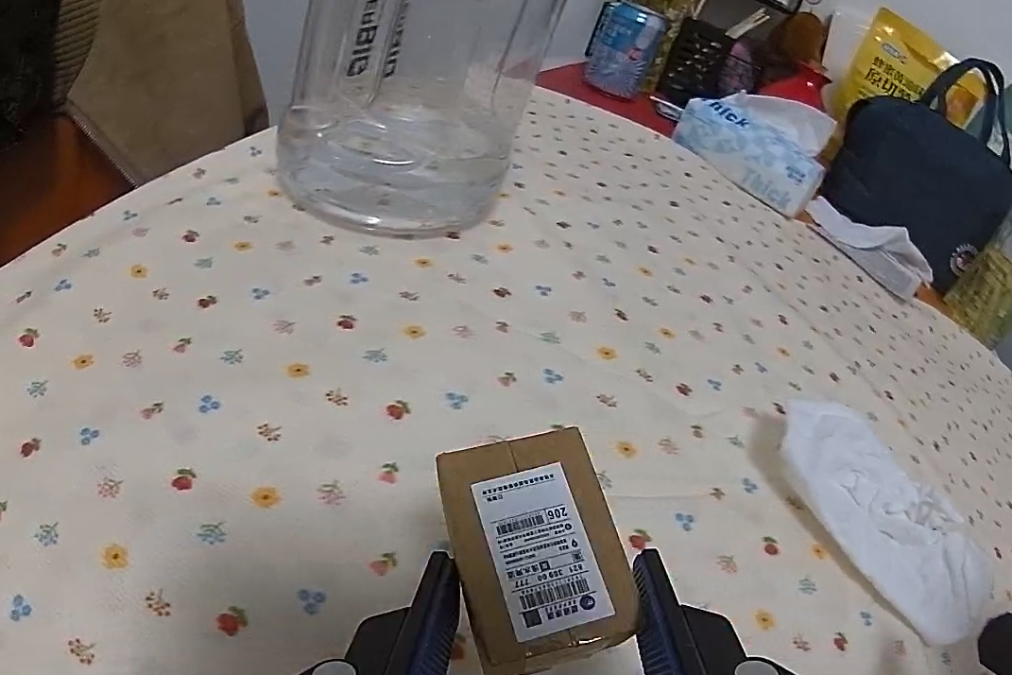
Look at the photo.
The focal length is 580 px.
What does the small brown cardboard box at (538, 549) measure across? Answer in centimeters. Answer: 3.2 centimeters
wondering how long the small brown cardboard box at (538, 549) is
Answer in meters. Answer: 0.046 meters
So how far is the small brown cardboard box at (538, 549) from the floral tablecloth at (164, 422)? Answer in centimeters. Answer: 12.4 centimeters
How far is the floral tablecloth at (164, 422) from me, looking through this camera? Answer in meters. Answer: 0.151 meters
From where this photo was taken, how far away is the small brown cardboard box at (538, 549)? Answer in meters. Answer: 0.109 meters
